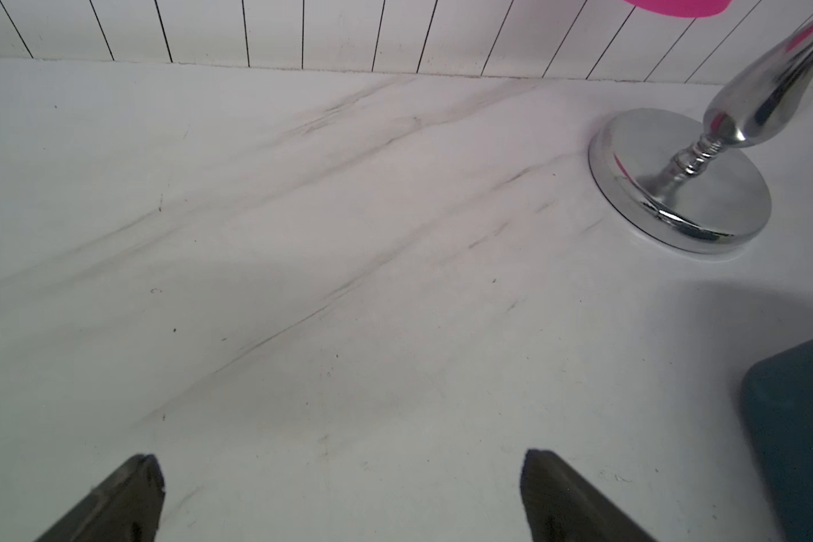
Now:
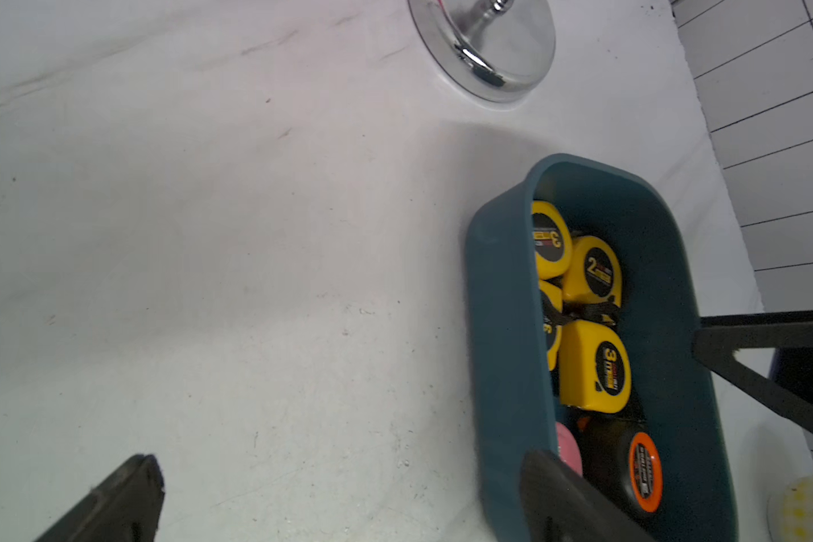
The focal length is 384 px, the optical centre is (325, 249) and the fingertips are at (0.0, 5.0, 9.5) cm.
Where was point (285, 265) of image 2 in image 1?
[533, 426]
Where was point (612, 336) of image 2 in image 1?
out of view
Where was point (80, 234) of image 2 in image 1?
[377, 396]
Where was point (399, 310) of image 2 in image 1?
[660, 480]
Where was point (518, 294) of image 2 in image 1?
out of view
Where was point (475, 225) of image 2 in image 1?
[751, 386]
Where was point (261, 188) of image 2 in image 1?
[501, 355]
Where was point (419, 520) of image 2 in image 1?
out of view
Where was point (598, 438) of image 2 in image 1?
out of view
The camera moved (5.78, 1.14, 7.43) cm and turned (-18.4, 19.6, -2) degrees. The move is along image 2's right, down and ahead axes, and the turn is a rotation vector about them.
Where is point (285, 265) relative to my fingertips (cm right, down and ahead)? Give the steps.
Match in image 1: (533, 426)
Lens distortion: small
Corrected for the turn = (533, 426) rotated by (18.4, -19.6, 2) degrees = (371, 284)
Disparity in x = 371 − 285 = 86 px
Pixels from centre = 371 − 325 = 46 px
Depth = (focal length × move right − pixels from centre × move ahead) ÷ disparity = (384 × 5.78 − 46 × 7.43) ÷ 86 = (2219.52 − 341.78) ÷ 86 = 1877.74 ÷ 86 = 21.8 cm
Right of the camera = (x − centre x) × depth ÷ focal length = (285 − 325) × 21.8 ÷ 384 = -2.3 cm
Down from the camera = (y − centre y) × depth ÷ focal length = (265 − 249) × 21.8 ÷ 384 = 0.9 cm
Offset = (right, down, depth) − fingertips = (-2.3, 0.9, 21.8) − (0.0, 5.0, 9.5) = (-2.3, -4.1, 12.3) cm
Between the fingers? no
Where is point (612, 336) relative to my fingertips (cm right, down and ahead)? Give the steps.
Match in image 1: out of view, so can't triangulate
Depth by eye ≈ 26.5 cm
Right of the camera ≈ 19.8 cm
Down from the camera ≈ 5.6 cm
Offset = (right, down, depth) − fingertips = (19.8, 5.6, 26.5) − (0.0, 5.0, 9.5) = (19.8, 0.6, 17.0) cm
Between the fingers? no
